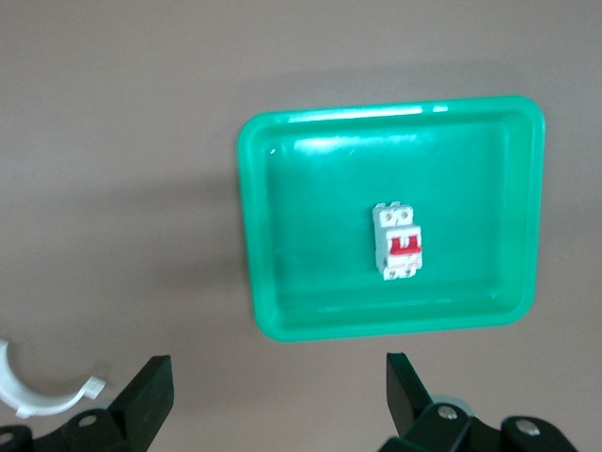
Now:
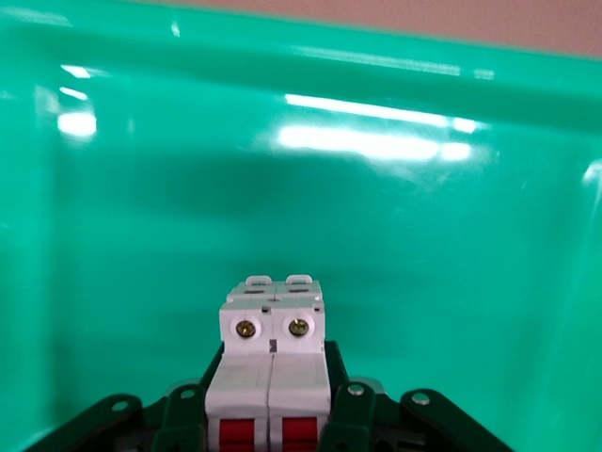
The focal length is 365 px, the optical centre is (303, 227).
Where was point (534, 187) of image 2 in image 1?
[481, 147]
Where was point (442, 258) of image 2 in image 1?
[448, 186]
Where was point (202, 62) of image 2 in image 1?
[337, 124]
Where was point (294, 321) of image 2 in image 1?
[403, 212]
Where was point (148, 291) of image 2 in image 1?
[319, 229]
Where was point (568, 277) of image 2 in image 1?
[504, 183]
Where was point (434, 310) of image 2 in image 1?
[449, 210]
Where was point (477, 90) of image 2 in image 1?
[449, 115]
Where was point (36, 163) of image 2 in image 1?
[264, 180]
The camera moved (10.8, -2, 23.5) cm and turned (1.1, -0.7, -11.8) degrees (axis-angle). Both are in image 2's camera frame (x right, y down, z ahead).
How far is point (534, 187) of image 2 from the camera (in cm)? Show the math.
Same point in image 1: (481, 147)
Lens distortion: small
Without the rotation = (481, 147) rotated by (-1.1, 0.7, 11.8) degrees = (498, 192)
Disparity in x = 498 - 534 = -36 px
Pixels from centre = 498 - 303 = 195 px
Depth = (focal length * move right - pixels from centre * move ahead) / disparity = (365 * 10.8 - 195 * 23.5) / (-36) = (3942 - 4582.5) / (-36) = -640.5 / (-36) = 17.8 cm
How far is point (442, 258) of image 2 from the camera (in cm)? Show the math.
Same point in image 1: (448, 186)
Lens distortion: small
Without the rotation = (448, 186) rotated by (-1.1, 0.7, 11.8) degrees = (458, 224)
Disparity in y = 224 - 258 = -34 px
Pixels from centre = 224 - 227 = -3 px
Depth = (focal length * move down - pixels from centre * move ahead) / disparity = (365 * (-2) - (-3) * 23.5) / (-34) = (-730 - (-70.5)) / (-34) = -659.5 / (-34) = 19.4 cm
